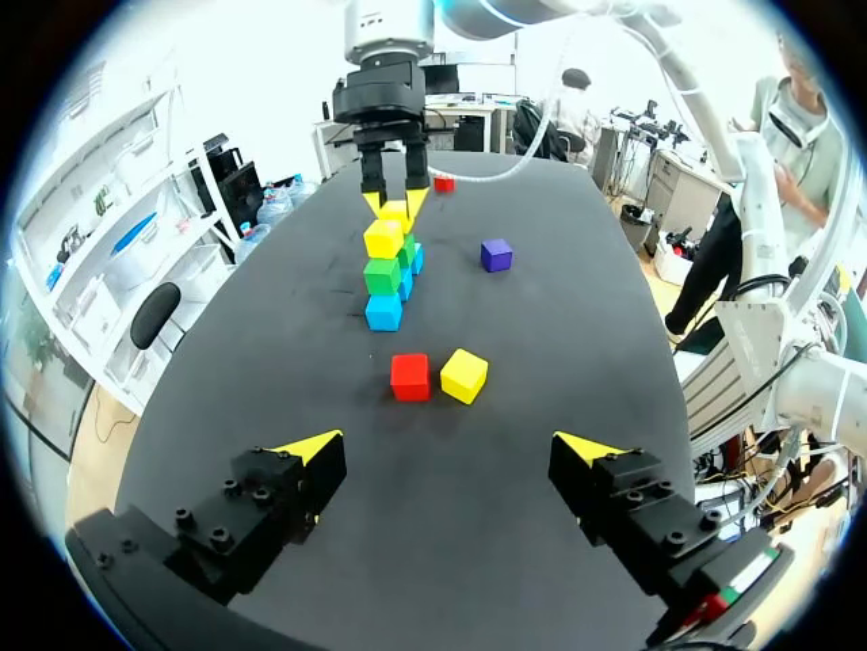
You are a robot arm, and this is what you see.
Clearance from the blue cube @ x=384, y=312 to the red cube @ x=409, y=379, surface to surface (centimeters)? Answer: Approx. 5.2 cm.
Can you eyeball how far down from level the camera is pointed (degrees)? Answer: Approx. 49 deg.
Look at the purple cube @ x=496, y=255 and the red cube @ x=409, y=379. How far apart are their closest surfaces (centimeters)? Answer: Approx. 15.9 cm.
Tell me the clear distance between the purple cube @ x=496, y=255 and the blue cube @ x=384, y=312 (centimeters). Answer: Approx. 12.3 cm.
